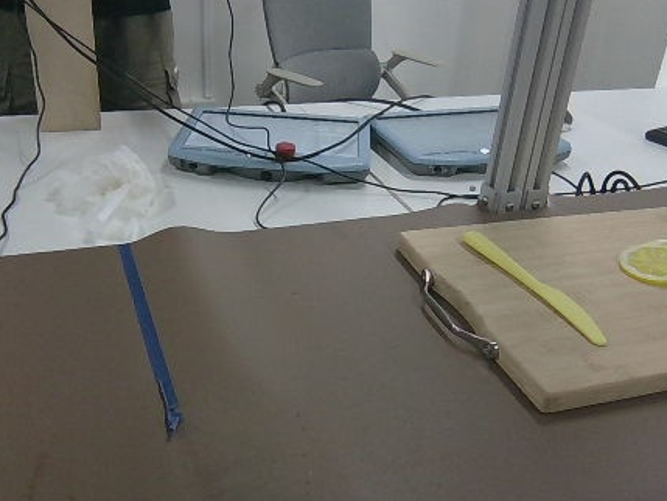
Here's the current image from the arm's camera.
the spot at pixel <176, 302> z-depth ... 56.0 cm
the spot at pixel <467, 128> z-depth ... 123.1 cm
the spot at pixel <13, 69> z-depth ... 141.3 cm
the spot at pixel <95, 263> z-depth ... 60.3 cm
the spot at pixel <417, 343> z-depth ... 53.9 cm
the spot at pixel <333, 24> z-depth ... 223.9 cm
